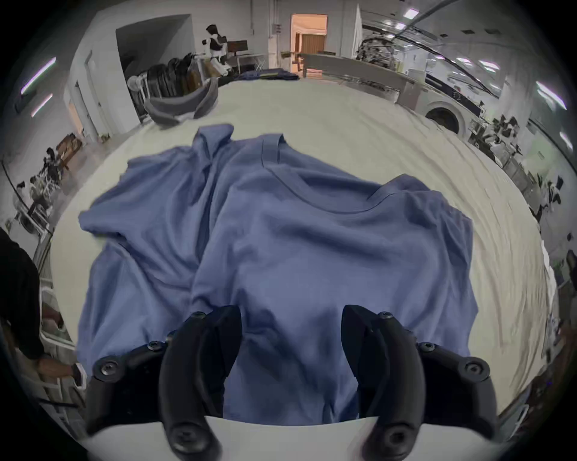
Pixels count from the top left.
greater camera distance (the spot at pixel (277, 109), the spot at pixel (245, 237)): the spot at pixel (277, 109)
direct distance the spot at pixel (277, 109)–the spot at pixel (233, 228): 30.2 cm
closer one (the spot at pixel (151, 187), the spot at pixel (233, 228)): the spot at pixel (233, 228)
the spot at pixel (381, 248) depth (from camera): 14.3 cm
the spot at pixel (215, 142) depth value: 18.6 cm
